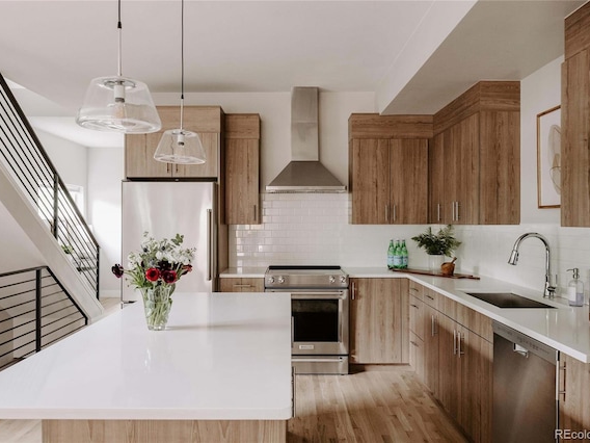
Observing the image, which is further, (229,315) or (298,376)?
(298,376)

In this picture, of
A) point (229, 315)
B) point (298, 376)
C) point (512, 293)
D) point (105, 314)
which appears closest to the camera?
point (229, 315)

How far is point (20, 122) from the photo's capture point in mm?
4411

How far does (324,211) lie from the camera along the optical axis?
190 inches

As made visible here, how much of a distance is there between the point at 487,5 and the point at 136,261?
2.12m

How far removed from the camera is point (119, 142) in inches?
311

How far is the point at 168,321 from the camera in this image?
2328 millimetres

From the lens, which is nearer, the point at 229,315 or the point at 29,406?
the point at 29,406

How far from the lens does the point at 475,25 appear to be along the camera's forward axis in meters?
2.34

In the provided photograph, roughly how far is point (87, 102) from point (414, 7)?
7.24 feet

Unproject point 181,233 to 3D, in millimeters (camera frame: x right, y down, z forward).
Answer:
(-1087, 114, 4143)

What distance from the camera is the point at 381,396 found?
3632mm

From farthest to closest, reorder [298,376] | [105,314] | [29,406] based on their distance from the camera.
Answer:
[105,314] → [298,376] → [29,406]

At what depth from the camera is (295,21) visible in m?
3.07

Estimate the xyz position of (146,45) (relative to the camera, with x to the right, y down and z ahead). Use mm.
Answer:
(-1191, -1415, 3484)

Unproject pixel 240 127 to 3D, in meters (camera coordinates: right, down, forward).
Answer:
(-0.57, -0.99, 4.56)

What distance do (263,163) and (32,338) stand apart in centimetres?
331

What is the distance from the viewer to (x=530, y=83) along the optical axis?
3154 millimetres

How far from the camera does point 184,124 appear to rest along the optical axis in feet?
14.2

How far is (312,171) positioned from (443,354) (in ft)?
7.21

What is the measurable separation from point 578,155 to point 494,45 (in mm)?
951

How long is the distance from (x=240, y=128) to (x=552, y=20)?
9.78 ft
